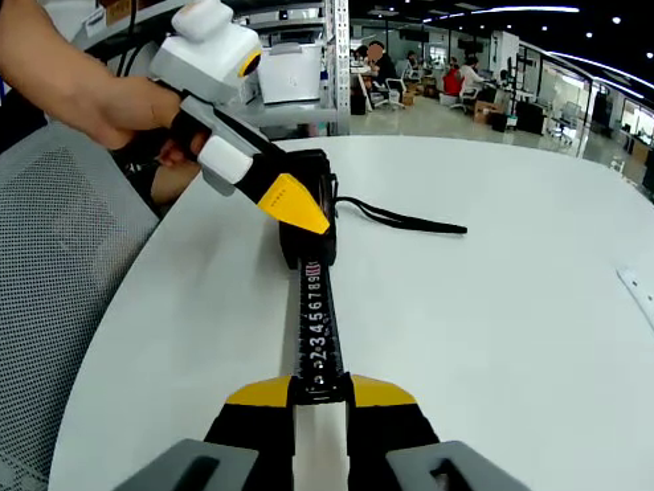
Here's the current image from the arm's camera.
I'd like the distance from the camera to the blade located at (315, 307).
[A] 66.0 cm [B] 32.3 cm [C] 134.8 cm [D] 15.8 cm
=> [D] 15.8 cm
Am I right that the spot at pixel (432, 172) is closer to the camera than the spot at pixel (289, 364), or not?
[A] No [B] Yes
=> [A] No
Taking 100 cm as the threshold, is the spot at pixel (371, 151) beyond it from the camera?
[A] No [B] Yes
=> [A] No
Compute the depth of the spot at pixel (419, 13) in camera coordinates.
[A] 397.2 cm [B] 208.2 cm [C] 1446.3 cm [D] 758.0 cm
=> [A] 397.2 cm
How far from the camera would you say the spot at pixel (117, 254) is?
[A] 12.8 cm [B] 51.3 cm [C] 25.6 cm [D] 6.4 cm
=> [C] 25.6 cm
What depth would a depth sensor at the camera report for the spot at pixel (511, 99)?
[A] 194.0 cm [B] 109.3 cm [C] 344.6 cm [D] 612.0 cm
=> [C] 344.6 cm
Compute the norm of the vector from the blade located at (315, 307) to the spot at pixel (511, 99).
[A] 513.8 cm [B] 235.7 cm [C] 49.6 cm [D] 108.1 cm
=> [A] 513.8 cm
